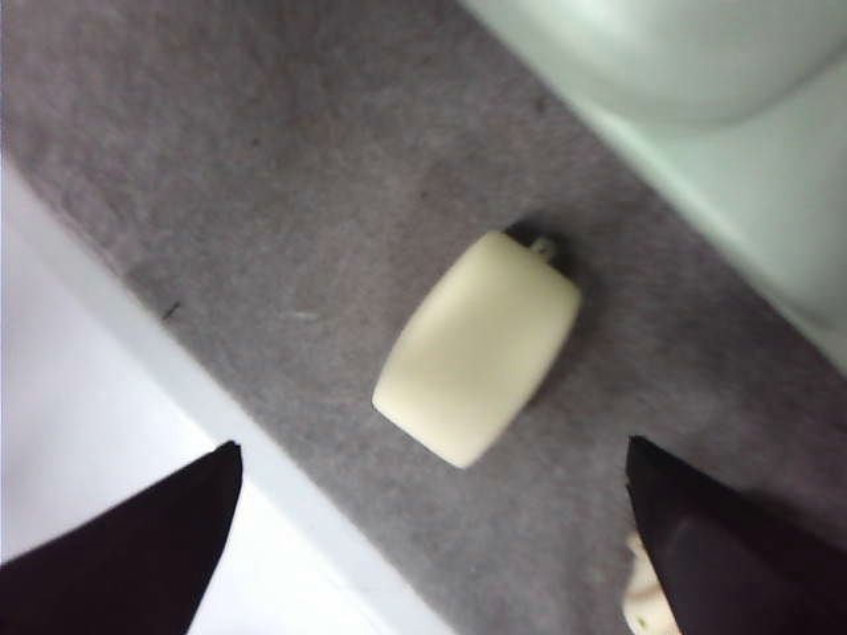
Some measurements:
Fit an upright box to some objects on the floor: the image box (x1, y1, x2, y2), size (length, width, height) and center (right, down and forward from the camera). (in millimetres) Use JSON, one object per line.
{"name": "cream plastic object", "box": [373, 232, 580, 467], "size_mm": [56, 34, 41], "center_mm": [16, 7, 162]}

